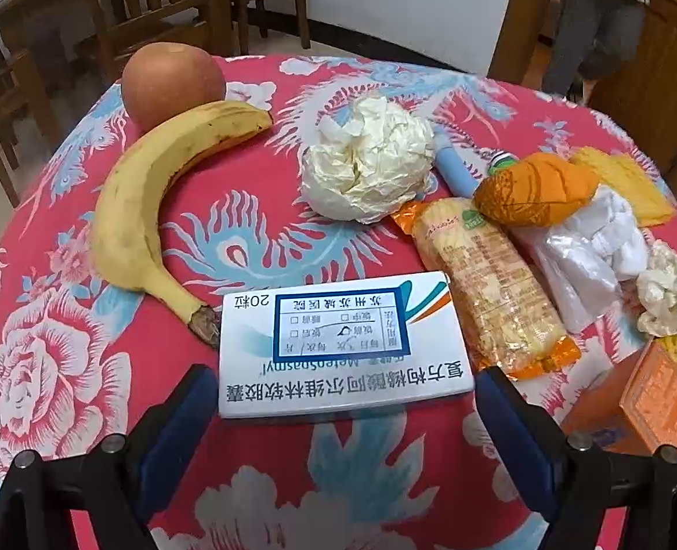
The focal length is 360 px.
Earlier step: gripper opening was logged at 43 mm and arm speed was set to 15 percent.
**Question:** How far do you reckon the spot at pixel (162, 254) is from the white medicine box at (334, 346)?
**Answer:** ~0.106 metres.

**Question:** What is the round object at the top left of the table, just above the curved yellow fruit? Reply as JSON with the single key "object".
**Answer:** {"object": "a round reddish fruit, likely an apple"}

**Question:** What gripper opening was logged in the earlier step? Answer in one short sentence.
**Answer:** The gripper opening was logged at 43 mm.

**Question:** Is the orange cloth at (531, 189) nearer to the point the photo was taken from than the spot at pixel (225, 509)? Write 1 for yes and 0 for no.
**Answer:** 0

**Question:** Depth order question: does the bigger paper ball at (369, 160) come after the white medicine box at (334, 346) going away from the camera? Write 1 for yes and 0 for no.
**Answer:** 1

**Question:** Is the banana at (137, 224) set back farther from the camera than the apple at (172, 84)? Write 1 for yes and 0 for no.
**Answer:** 0

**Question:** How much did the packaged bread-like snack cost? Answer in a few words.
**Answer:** Can't tell from the photo.

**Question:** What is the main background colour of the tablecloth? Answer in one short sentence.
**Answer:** The tablecloth is mainly pinkish red.

